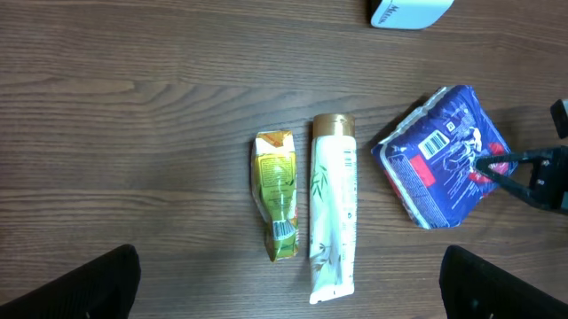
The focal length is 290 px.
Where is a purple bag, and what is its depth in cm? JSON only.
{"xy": [446, 134], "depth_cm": 31.6}
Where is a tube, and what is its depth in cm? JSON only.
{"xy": [334, 144], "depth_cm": 31.0}
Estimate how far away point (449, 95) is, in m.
0.33
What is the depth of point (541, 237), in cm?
40.6
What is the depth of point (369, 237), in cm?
36.2
